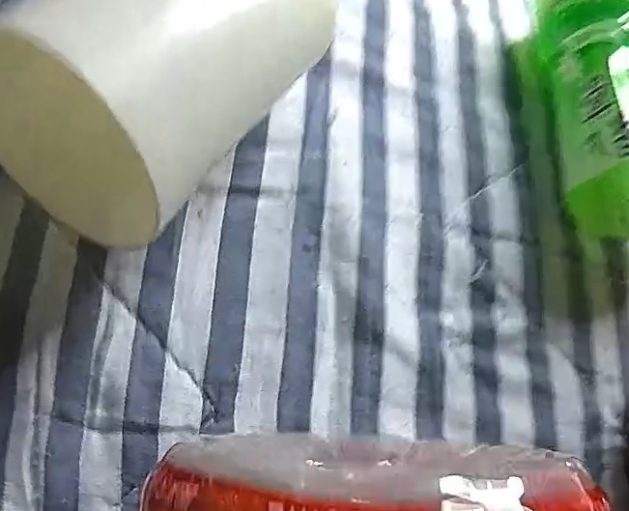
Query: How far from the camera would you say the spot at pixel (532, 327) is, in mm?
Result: About 198 mm from the camera.
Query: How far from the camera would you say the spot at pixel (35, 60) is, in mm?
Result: About 115 mm from the camera.
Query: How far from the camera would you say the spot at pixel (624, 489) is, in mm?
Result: About 180 mm from the camera.
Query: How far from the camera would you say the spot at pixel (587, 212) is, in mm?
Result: About 210 mm from the camera.
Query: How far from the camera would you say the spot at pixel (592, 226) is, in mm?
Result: About 217 mm from the camera.
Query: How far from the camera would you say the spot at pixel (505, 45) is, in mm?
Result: About 262 mm from the camera.
